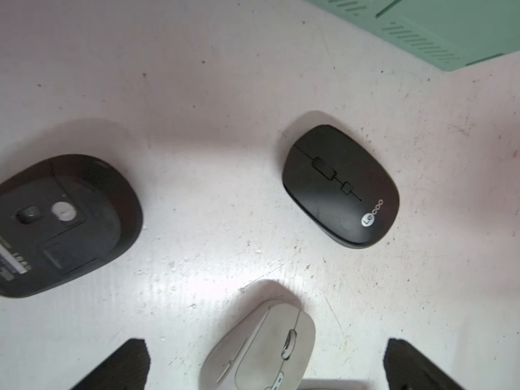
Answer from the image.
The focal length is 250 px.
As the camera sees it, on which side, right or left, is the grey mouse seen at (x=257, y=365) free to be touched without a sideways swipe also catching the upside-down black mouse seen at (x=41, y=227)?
right
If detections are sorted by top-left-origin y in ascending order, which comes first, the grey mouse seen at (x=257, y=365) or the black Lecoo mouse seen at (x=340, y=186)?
the black Lecoo mouse
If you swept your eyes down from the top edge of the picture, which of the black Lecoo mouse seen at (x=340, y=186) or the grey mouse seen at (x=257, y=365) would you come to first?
the black Lecoo mouse
